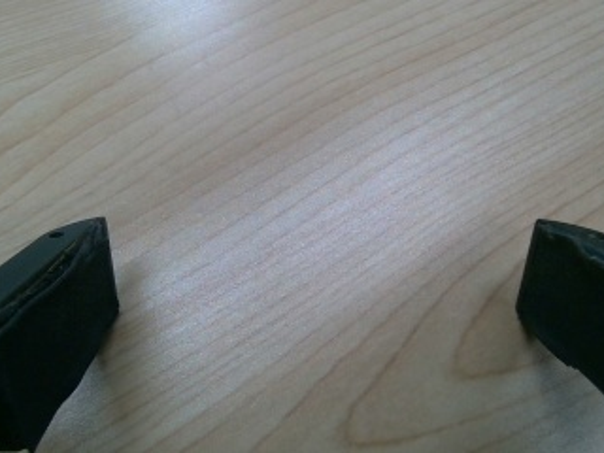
### Would you say the point at column 151, row 401 lies more than 0.045 m from where the camera is?
[a] No
[b] Yes
b

### What is the distance between the camera and the point at column 68, row 221?
[a] 0.10 m
[b] 0.17 m
[c] 0.06 m
a

### Of the point at column 455, row 367 and the point at column 170, row 123, is the latter farther from the camera?
[a] Yes
[b] No
a

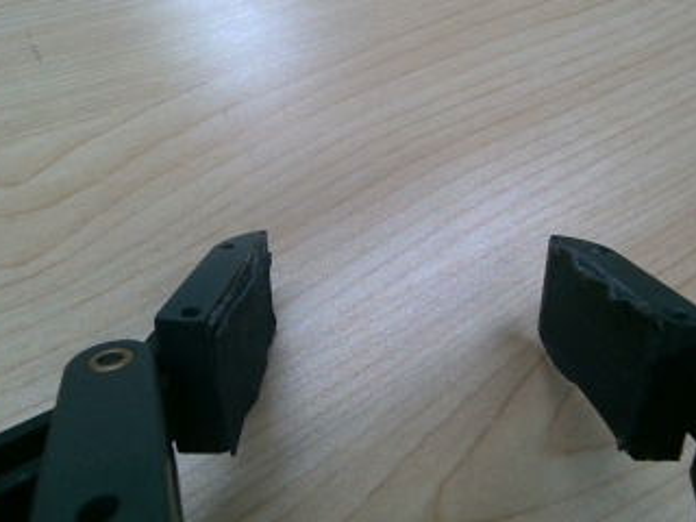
### Would you say the point at column 479, row 66 lies more than 0.3 m from where the camera is?
[a] No
[b] Yes
a

### What is the distance between the camera and the point at column 414, row 449?
[a] 0.06 m
[b] 0.09 m
b

### Of the point at column 35, row 146 and the point at column 353, row 342, is the latter farther from the camera?
[a] Yes
[b] No
b

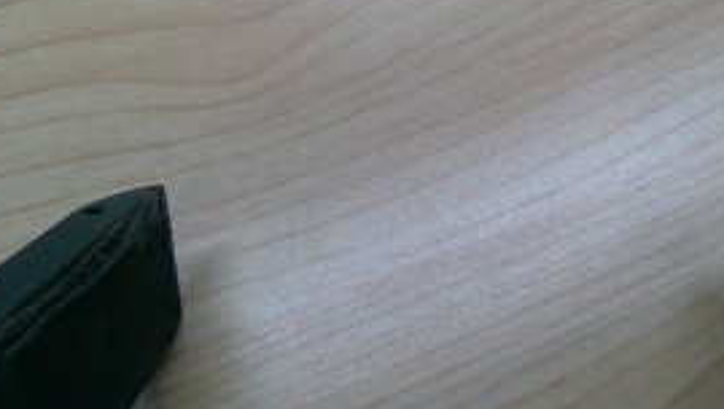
### Would you say the point at column 273, row 286 lies more than 0.15 m from where the camera is?
[a] No
[b] Yes
a

### What is the distance between the camera and the point at column 426, row 44?
[a] 0.12 m
[b] 0.08 m
a

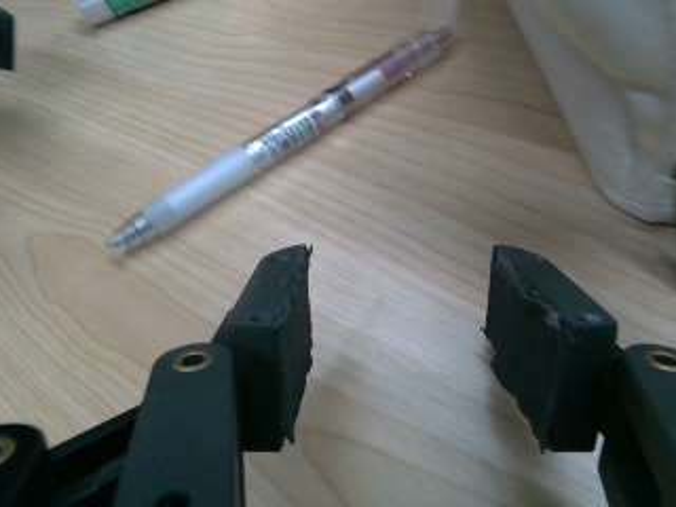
### Would you say the point at column 243, row 24 lies more than 0.1 m from where the camera is?
[a] Yes
[b] No
a

### What is the distance between the camera and the point at column 537, row 104?
[a] 0.09 m
[b] 0.45 m
[c] 0.15 m
[d] 0.26 m
c

